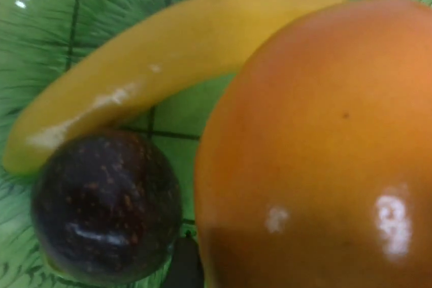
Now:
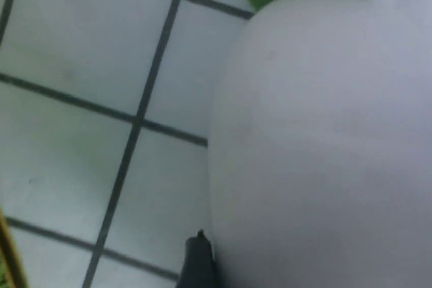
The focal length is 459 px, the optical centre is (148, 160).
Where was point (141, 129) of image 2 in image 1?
out of view
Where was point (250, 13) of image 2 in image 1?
out of view
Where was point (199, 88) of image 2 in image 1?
out of view
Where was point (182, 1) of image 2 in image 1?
out of view
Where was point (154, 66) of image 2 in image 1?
out of view
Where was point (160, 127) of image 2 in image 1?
out of view
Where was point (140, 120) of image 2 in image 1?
out of view
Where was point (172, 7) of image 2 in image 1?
out of view
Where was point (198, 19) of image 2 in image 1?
out of view
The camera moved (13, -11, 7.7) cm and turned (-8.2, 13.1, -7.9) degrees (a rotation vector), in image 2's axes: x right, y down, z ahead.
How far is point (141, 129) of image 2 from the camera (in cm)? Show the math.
Same point in image 1: out of view, so can't triangulate
Depth by eye ≈ 15.7 cm
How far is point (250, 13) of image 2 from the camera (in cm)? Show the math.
Same point in image 1: out of view, so can't triangulate
Depth by eye ≈ 15.6 cm
